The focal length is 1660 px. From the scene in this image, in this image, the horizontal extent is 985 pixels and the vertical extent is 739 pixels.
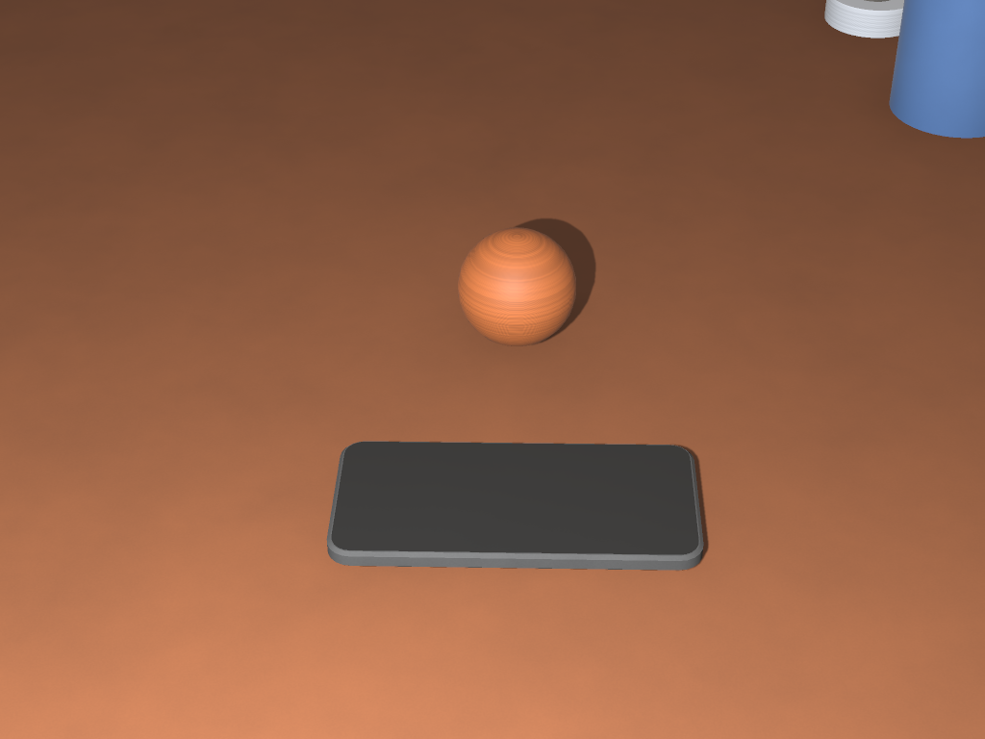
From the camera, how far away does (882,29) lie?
1075 mm

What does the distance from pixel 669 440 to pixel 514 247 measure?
115 millimetres

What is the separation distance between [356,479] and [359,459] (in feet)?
0.04

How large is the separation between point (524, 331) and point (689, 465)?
109 mm

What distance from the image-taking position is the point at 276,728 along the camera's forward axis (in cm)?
60.7

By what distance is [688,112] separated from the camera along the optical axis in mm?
997

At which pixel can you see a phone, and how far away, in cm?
(516, 506), 69.4 cm

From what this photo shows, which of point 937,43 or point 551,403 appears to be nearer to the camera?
point 551,403

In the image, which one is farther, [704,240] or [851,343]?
[704,240]

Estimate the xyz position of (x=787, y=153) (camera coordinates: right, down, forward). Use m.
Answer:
(0.170, -0.124, 0.955)

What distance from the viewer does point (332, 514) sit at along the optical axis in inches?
27.25

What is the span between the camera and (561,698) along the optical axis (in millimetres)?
619

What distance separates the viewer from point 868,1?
3.541 feet

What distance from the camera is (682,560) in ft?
2.19

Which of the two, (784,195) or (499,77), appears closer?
(784,195)

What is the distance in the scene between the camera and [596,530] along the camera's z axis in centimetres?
68.2

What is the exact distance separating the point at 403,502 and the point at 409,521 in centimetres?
1.2

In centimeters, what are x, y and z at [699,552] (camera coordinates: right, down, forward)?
(8.4, 7.4, 67.2)
